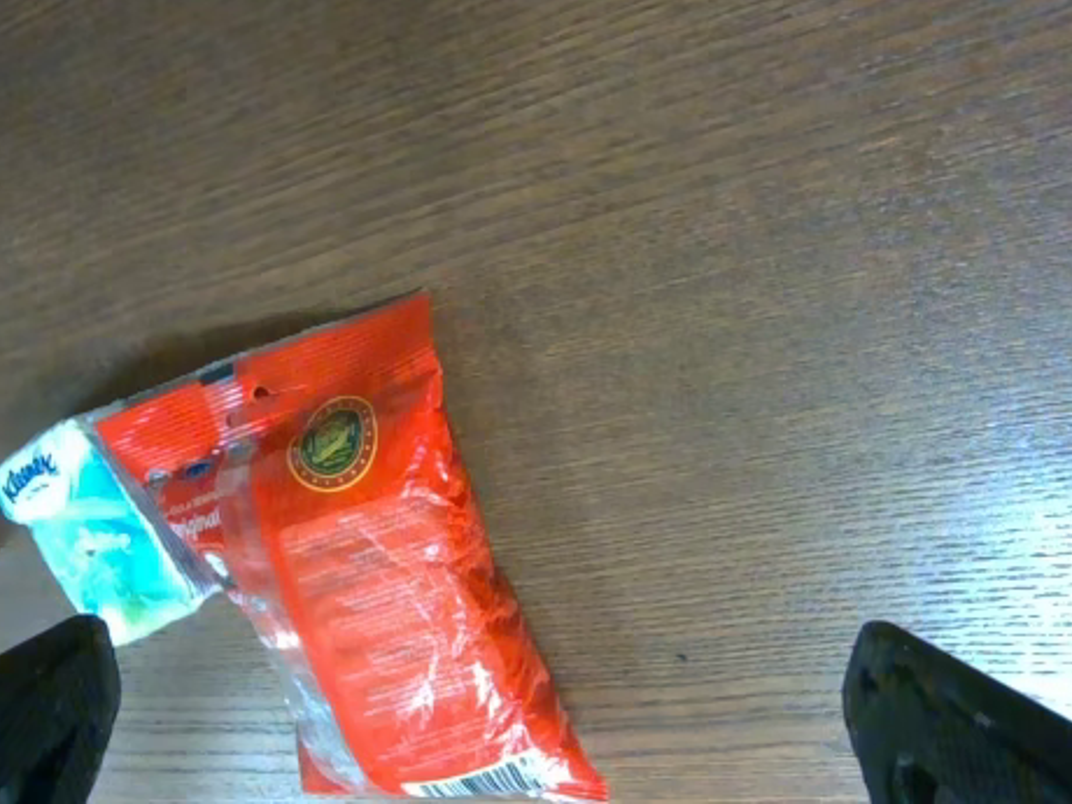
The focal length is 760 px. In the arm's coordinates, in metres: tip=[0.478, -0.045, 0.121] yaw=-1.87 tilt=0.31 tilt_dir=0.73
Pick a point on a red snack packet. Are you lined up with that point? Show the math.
Red snack packet: pixel (290, 446)
Where the gripper would land: (601, 389)
Error right in the image ≈ -0.086 m
Error up in the image ≈ -0.017 m
Image right, in the arm's axes = (cos(yaw), sin(yaw)) = (cos(-1.87), sin(-1.87)) = (-0.295, -0.956)
Image up, in the arm's axes = (-sin(yaw), cos(yaw)) = (0.956, -0.295)
Move = error right · image right + error up · image up = -0.086 · (-0.295, -0.956) + (-0.017) · (0.956, -0.295) = (0.009, 0.087) m
Goal = tip + move = (0.478, -0.045) + (0.009, 0.087) = (0.487, 0.042) m
Length of the move = √(0.009² + 0.087²) = 0.087 m
Lined up (within 0.02 m)? 0.087 ≥ 0.02, so no
